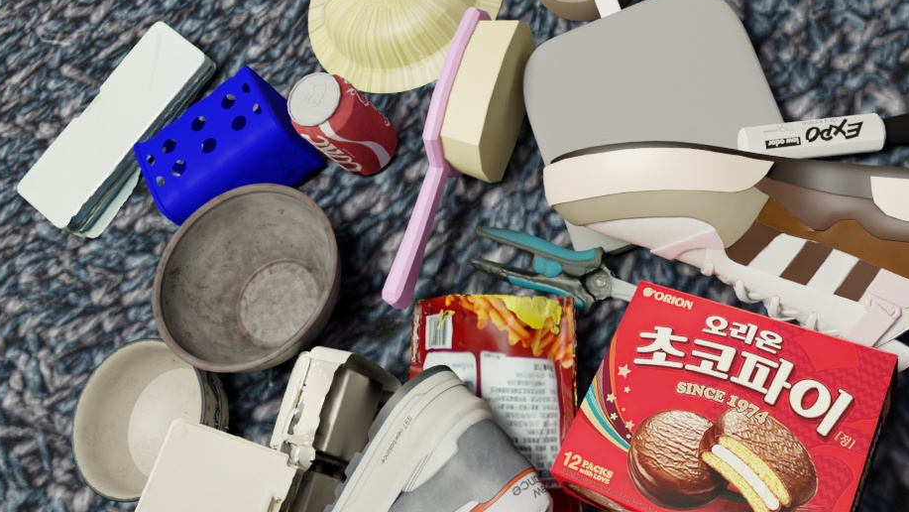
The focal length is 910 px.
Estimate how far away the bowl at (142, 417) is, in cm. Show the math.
Edges: (85, 482), (218, 376)
Physical size parallel to the image plane ≈ 12.7 cm
Size in pixels = √((218 - 85)² + (482 - 376)²) = 170 px
Distance from the camera = focal length × physical size / size in pixels = 910 × 12.7 / 170 = 68.0 cm
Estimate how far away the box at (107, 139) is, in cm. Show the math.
Edges: (197, 47), (50, 221)
Physical size parallel to the image plane ≈ 20.4 cm
Size in pixels = √((197 - 50)² + (221 - 47)²) = 228 px
Distance from the camera = focal length × physical size / size in pixels = 910 × 20.4 / 228 = 81.4 cm
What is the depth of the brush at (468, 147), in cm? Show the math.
Edges: (484, 10), (398, 310)
Physical size parallel to the image plane ≈ 22.6 cm
Size in pixels = √((484 - 398)² + (310 - 10)²) = 312 px
Distance from the camera = focal length × physical size / size in pixels = 910 × 22.6 / 312 = 65.9 cm
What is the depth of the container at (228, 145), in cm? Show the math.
Edges: (153, 200), (286, 102)
Physical size parallel to the image plane ≈ 13.4 cm
Size in pixels = √((286 - 153)² + (200 - 102)²) = 165 px
Distance from the camera = focal length × physical size / size in pixels = 910 × 13.4 / 165 = 73.9 cm
